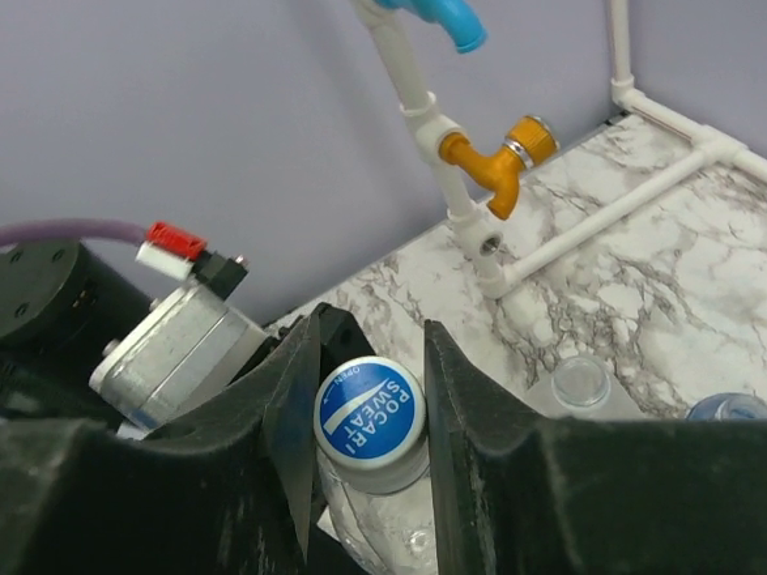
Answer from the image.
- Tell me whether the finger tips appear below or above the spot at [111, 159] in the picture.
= below
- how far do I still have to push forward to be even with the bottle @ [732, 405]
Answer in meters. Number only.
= 0.064
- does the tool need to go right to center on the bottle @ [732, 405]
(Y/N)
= Y
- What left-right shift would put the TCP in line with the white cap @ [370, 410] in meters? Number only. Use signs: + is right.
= -0.001
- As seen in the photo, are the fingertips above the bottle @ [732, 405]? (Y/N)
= Y
